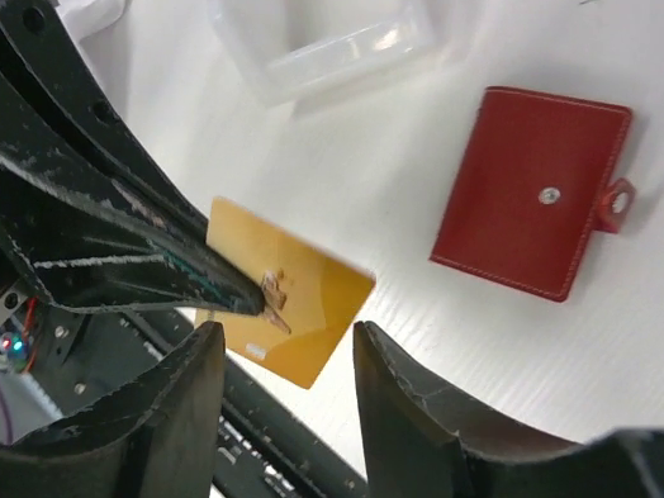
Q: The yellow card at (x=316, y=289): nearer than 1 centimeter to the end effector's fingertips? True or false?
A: false
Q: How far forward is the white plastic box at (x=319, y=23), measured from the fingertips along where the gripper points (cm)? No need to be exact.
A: roughly 29 centimeters
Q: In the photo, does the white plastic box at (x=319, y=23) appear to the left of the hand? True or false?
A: false
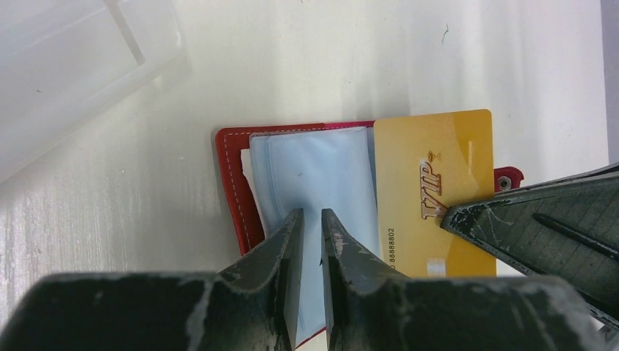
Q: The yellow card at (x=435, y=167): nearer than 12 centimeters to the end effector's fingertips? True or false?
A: true
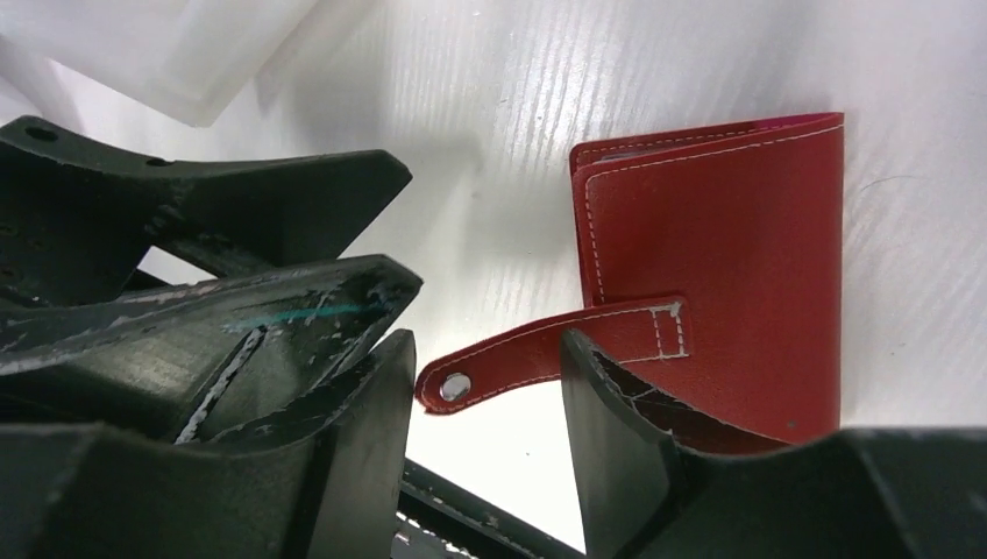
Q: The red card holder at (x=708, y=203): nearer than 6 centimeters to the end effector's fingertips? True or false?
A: false
